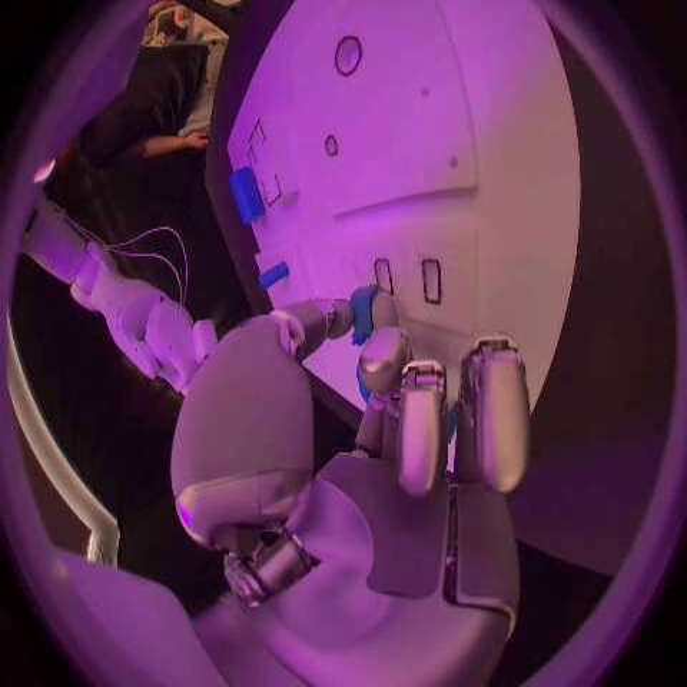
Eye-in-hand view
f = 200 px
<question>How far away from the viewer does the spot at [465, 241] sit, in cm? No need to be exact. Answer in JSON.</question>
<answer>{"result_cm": 9}</answer>
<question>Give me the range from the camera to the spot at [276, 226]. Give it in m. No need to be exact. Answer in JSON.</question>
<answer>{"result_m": 0.23}</answer>
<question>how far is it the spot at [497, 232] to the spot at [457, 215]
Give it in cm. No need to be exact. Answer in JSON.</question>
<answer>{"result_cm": 2}</answer>
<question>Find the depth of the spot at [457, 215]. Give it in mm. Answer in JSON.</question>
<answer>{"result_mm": 86}</answer>
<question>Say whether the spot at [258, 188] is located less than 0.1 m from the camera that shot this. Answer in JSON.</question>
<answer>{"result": false}</answer>
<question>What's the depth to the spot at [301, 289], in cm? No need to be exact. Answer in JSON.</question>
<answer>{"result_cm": 25}</answer>
